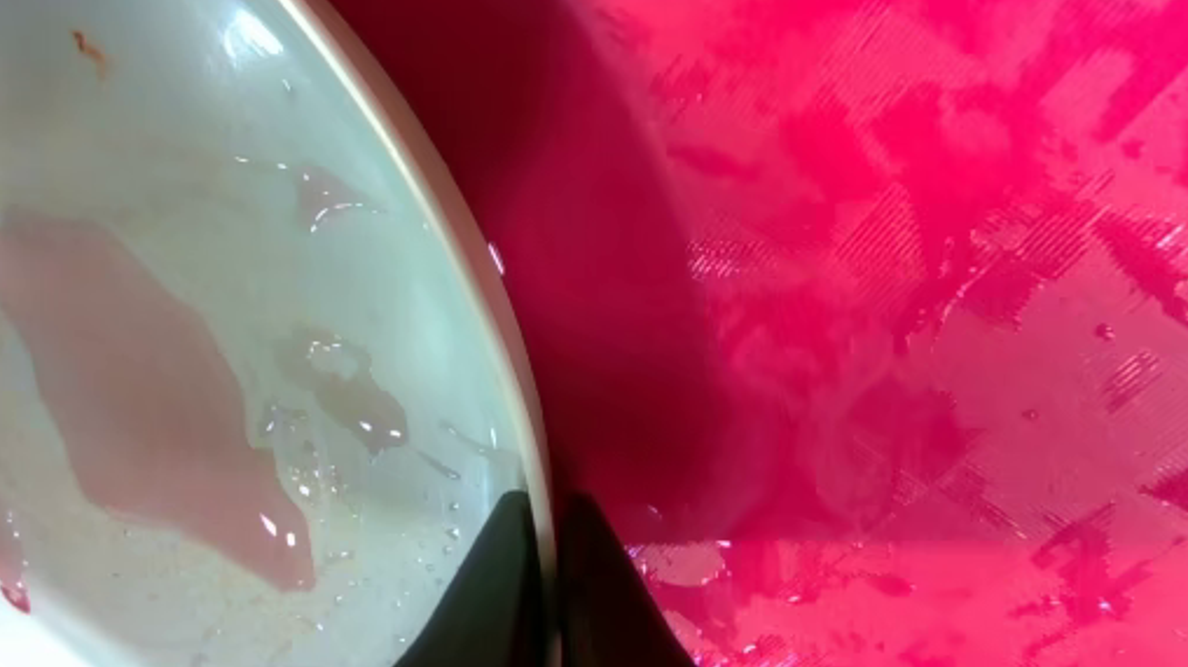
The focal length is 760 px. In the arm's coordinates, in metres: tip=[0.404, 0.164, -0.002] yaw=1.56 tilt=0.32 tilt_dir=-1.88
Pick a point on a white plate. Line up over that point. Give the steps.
White plate: at (136, 122)
Where the gripper would land: (549, 519)
Gap right in the image ≈ -0.053 m
Gap up in the image ≈ 0.047 m
Image right, in the arm's axes = (cos(yaw), sin(yaw)) = (cos(1.56), sin(1.56)) = (0.011, 1.000)
Image up, in the arm's axes = (-sin(yaw), cos(yaw)) = (-1.000, 0.011)
Move = gap right * image right + gap up * image up = -0.053 * (0.011, 1.000) + 0.047 * (-1.000, 0.011) = (-0.048, -0.052) m
New position = tip + move = (0.404, 0.164) + (-0.048, -0.052) = (0.356, 0.112) m
Length of the move = sqrt((-0.048)^2 + (-0.052)^2) = 0.071 m
Already lined up (within 0.02 m)? 0.071 >= 0.02, so no
